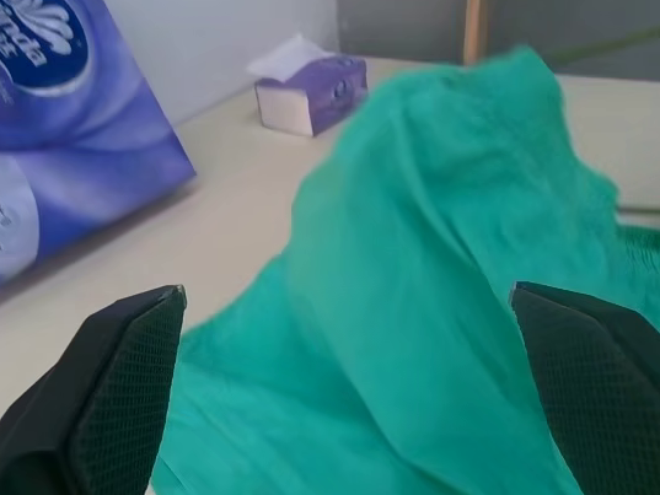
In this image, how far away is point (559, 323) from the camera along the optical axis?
0.285 feet

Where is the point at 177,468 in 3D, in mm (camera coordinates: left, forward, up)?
(80, 248, -116)

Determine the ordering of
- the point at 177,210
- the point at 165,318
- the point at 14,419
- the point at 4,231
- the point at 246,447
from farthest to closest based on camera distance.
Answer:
the point at 177,210, the point at 4,231, the point at 246,447, the point at 165,318, the point at 14,419

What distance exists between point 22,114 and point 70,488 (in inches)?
16.98

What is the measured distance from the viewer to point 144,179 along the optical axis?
468 mm

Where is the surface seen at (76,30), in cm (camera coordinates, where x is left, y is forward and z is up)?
(22.9, 43.0, 19.8)

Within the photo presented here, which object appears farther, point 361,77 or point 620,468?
point 361,77

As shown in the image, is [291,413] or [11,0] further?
[11,0]

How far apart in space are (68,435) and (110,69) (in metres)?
0.47

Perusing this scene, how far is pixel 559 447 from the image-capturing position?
88mm

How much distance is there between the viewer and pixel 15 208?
388 mm

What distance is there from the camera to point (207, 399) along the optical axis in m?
0.28

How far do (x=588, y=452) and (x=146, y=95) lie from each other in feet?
1.60

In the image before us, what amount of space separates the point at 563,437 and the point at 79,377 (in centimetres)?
8.0

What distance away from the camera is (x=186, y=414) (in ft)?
0.89

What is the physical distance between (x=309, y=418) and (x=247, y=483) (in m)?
0.04

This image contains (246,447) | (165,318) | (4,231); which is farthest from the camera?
(4,231)

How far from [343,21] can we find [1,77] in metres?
0.67

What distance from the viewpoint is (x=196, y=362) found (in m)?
0.30

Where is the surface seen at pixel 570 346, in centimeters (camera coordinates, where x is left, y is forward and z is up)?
(-4.1, 8.3, -1.7)

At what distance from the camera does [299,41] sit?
660 millimetres

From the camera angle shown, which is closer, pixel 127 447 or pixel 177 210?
pixel 127 447

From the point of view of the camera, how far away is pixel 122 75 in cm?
45.5
